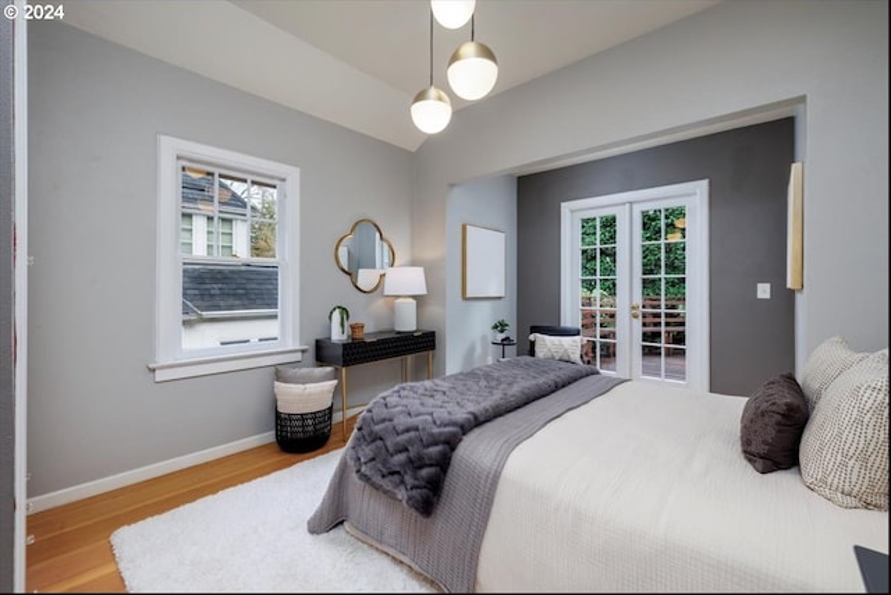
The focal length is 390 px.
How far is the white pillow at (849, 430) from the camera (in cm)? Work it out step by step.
Edges: (868, 353), (867, 509)
Physical span ~ 38.9 cm
Apparent span = sqrt((868 - 867)**2 + (509 - 353)**2) = 156 px
Distance from the camera = focal length * physical span / apparent span = 390 * 38.9 / 156 = 97.2 cm
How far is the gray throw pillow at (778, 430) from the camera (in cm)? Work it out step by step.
Edges: (785, 373), (762, 474)
Physical span ~ 30.9 cm
Apparent span = sqrt((785 - 762)**2 + (474 - 373)**2) = 104 px
Distance from the camera = focal length * physical span / apparent span = 390 * 30.9 / 104 = 115.9 cm
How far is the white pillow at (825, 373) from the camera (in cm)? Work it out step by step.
Edges: (865, 353), (809, 409)
Physical span ~ 27.3 cm
Apparent span = sqrt((865 - 809)**2 + (409 - 353)**2) = 79 px
Distance from the camera = focal length * physical span / apparent span = 390 * 27.3 / 79 = 134.8 cm
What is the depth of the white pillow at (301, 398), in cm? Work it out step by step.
Edges: (274, 394), (334, 393)
Physical span ~ 38.6 cm
Apparent span = sqrt((334 - 274)**2 + (394 - 393)**2) = 60 px
Distance from the camera = focal length * physical span / apparent span = 390 * 38.6 / 60 = 250.9 cm
